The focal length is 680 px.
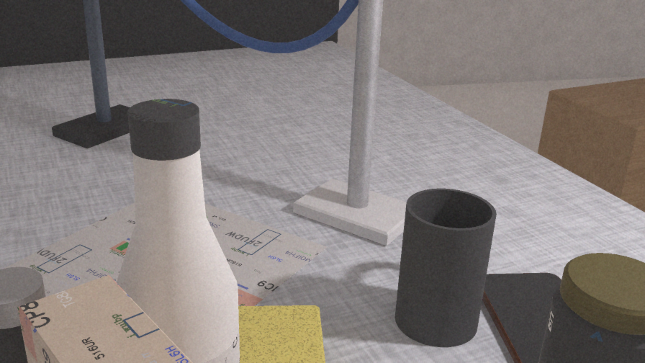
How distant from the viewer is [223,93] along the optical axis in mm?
1035

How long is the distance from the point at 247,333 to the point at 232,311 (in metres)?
0.155

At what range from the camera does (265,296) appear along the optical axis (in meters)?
0.564

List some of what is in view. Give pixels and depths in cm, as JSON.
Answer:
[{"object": "mug", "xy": [443, 266], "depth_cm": 48.3}, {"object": "bottle", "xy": [177, 237], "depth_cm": 30.1}]

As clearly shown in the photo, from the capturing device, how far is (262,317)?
0.491 metres

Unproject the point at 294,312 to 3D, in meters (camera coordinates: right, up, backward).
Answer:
(-0.020, -0.096, -0.498)

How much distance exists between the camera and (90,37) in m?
0.820

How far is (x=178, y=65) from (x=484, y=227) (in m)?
0.809

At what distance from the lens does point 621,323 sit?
0.339 meters

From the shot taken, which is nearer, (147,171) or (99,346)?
(99,346)

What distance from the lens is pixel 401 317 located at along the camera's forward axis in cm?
52.6

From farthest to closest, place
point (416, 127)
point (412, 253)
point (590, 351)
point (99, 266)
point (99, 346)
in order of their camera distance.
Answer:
point (416, 127) > point (99, 266) > point (412, 253) > point (590, 351) > point (99, 346)

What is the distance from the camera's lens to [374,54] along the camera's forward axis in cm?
61.3

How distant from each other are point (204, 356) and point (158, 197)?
0.081 metres

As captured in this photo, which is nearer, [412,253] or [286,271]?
[412,253]

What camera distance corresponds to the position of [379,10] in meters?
0.597

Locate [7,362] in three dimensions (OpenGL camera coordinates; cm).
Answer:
(-14.1, -8.1, -30.3)

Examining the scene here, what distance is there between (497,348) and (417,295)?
0.248 feet
